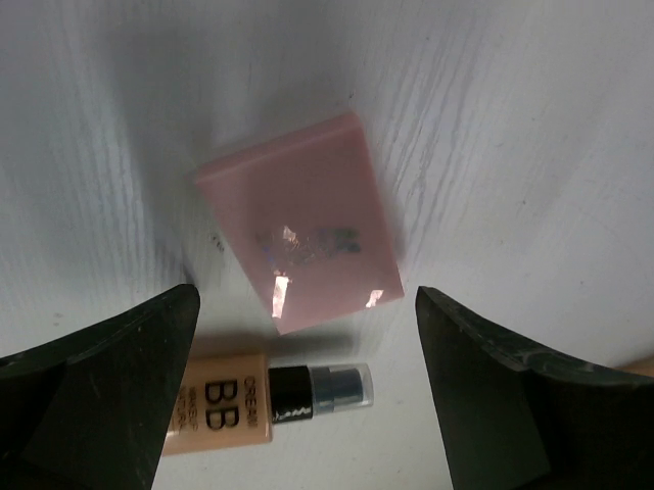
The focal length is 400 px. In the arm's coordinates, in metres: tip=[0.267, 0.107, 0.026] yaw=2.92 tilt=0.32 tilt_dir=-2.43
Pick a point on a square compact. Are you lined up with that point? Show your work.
Square compact: at (301, 235)
Where the gripper would land: (305, 294)
Gap right in the picture ≈ -0.001 m
Gap up in the picture ≈ 0.028 m
Picture right, in the arm's axes = (cos(yaw), sin(yaw)) = (cos(2.92), sin(2.92)) = (-0.976, 0.220)
Picture up, in the arm's axes = (-sin(yaw), cos(yaw)) = (-0.220, -0.976)
Move = gap right × picture right + gap up × picture up = -0.001 × (-0.976, 0.220) + 0.028 × (-0.220, -0.976) = (-0.005, -0.028) m
New position = tip + move = (0.267, 0.107) + (-0.005, -0.028) = (0.262, 0.079) m
Length of the move = √((-0.005)² + (-0.028)²) = 0.028 m
Lined up (within 0.02 m)? 0.028 ≥ 0.02, so no
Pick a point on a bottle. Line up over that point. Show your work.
Bottle: at (261, 398)
Where the gripper would land: (305, 294)
Gap right in the picture ≈ -0.021 m
Gap up in the picture ≈ -0.036 m
Picture right, in the arm's axes = (cos(yaw), sin(yaw)) = (cos(2.92), sin(2.92)) = (-0.976, 0.220)
Picture up, in the arm's axes = (-sin(yaw), cos(yaw)) = (-0.220, -0.976)
Move = gap right × picture right + gap up × picture up = -0.021 × (-0.976, 0.220) + (-0.036) × (-0.220, -0.976) = (0.028, 0.031) m
New position = tip + move = (0.267, 0.107) + (0.028, 0.031) = (0.295, 0.138) m
Length of the move = √(0.028² + 0.031²) = 0.042 m
Lined up before the move (within 0.02 m)? 0.042 ≥ 0.02, so no
